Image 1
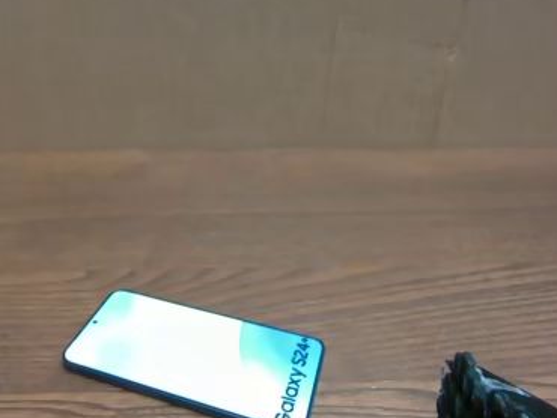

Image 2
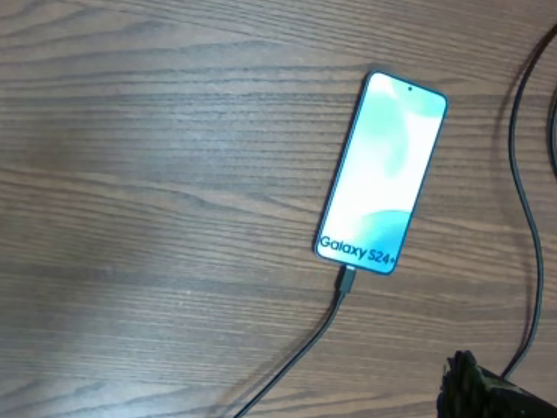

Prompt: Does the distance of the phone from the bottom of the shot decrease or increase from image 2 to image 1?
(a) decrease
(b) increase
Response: a

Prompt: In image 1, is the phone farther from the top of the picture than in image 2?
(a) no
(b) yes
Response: b

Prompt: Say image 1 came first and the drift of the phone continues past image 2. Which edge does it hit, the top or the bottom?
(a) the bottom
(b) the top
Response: b

